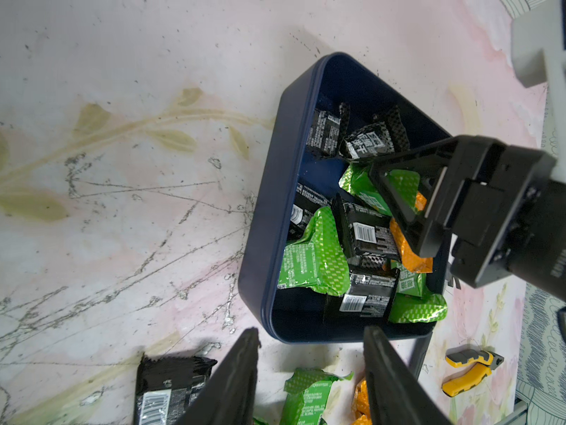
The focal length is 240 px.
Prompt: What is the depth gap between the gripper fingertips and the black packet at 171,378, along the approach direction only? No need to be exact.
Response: 28mm.

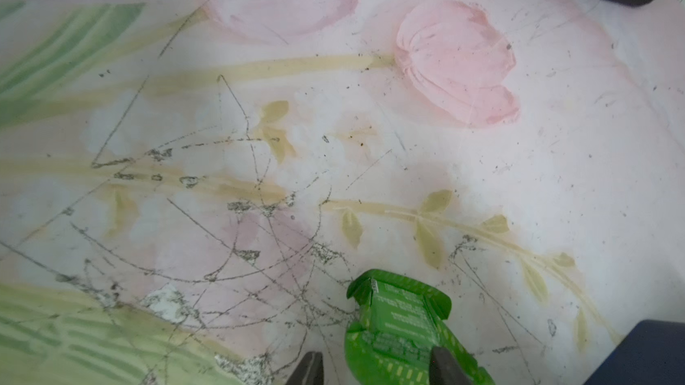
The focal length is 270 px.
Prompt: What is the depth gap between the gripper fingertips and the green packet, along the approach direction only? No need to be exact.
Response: 18mm.

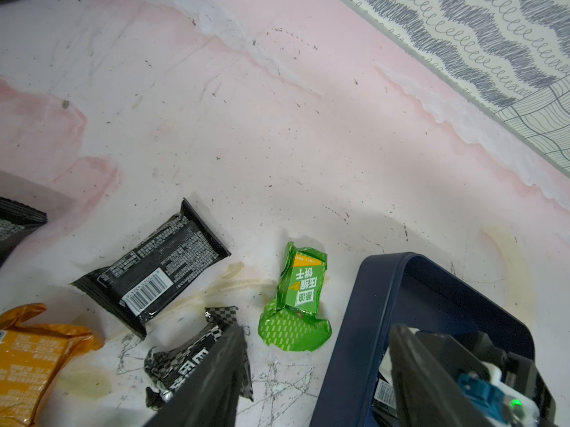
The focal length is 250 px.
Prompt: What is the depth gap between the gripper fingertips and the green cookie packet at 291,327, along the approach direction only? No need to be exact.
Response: 65mm.

